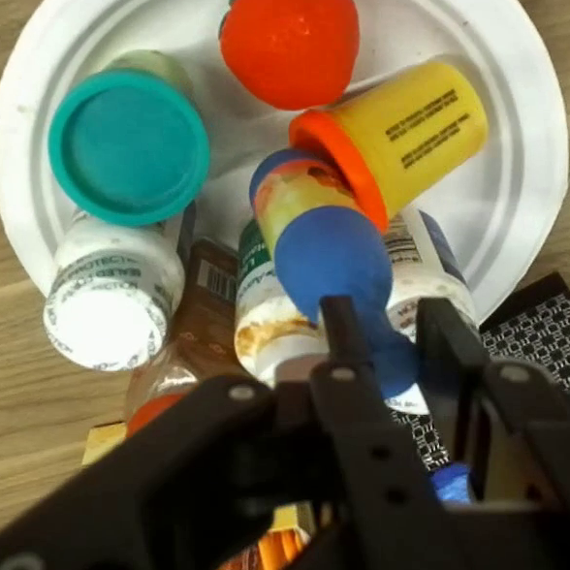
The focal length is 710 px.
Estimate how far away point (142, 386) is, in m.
0.251
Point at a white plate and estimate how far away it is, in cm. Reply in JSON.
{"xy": [24, 126], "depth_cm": 25.9}
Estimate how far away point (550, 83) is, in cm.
25.0
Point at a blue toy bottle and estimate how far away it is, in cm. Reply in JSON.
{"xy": [333, 258], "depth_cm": 18.8}
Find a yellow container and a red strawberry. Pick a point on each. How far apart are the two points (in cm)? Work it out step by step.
Yellow container: at (426, 131), depth ≈ 23.0 cm
Red strawberry: at (292, 34), depth ≈ 21.8 cm
Gap across the image ≈ 5.2 cm
Depth gap = 23.0 - 21.8 = 1.2 cm
Distance = sqrt(gap across the image^2 + depth gap^2) = sqrt(5.2^2 + 1.2^2) = 5.3 cm
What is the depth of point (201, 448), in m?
0.104
